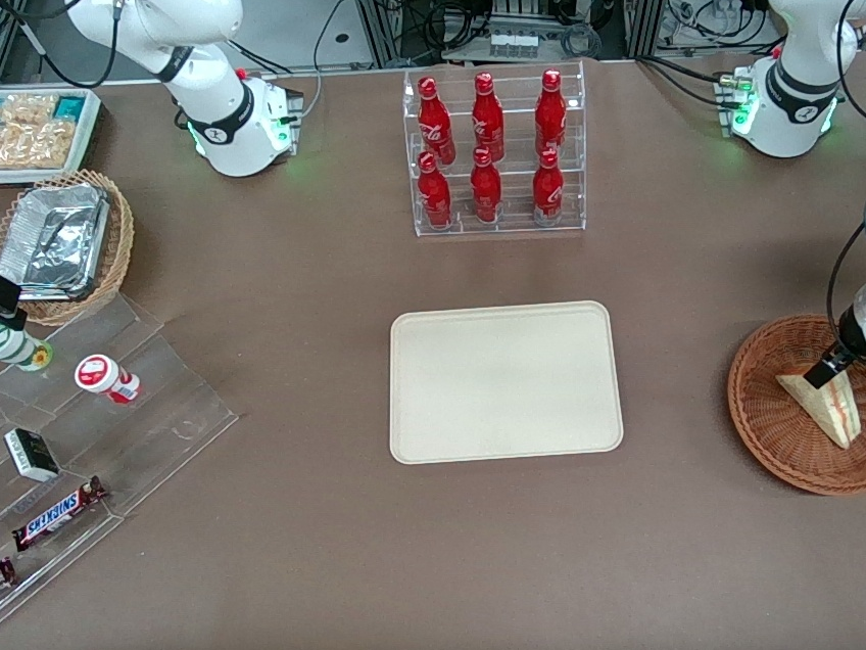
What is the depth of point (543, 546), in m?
1.020
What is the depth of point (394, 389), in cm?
112.0
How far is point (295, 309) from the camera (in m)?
1.193
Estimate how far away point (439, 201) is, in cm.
116.1
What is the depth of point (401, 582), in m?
1.009
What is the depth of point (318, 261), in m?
1.229
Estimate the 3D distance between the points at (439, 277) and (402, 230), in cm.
12.2
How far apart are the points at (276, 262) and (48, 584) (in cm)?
62.5
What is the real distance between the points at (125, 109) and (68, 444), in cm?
70.7
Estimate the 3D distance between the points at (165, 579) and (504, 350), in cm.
63.9
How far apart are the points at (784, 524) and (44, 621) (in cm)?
113.1
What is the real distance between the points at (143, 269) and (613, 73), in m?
0.990
